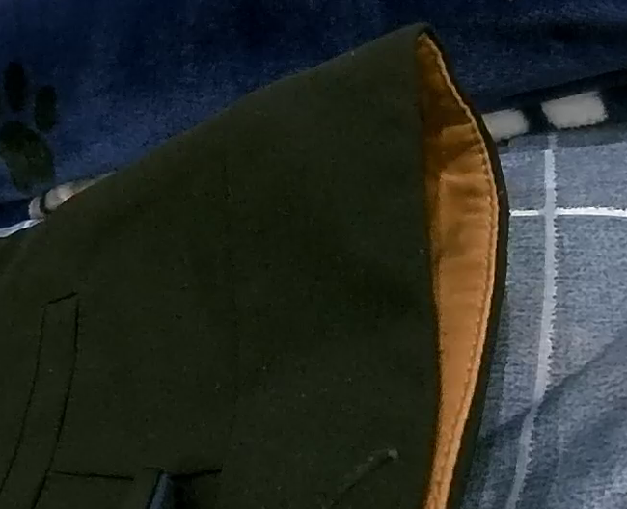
Camera distance of the surface at (361,271), in cm?
Answer: 10.7 centimeters.
Camera distance of the surface at (9,202), in cm?
Answer: 25.7 centimeters.
Camera distance of the surface at (77,141), in cm?
Answer: 22.0 centimeters.
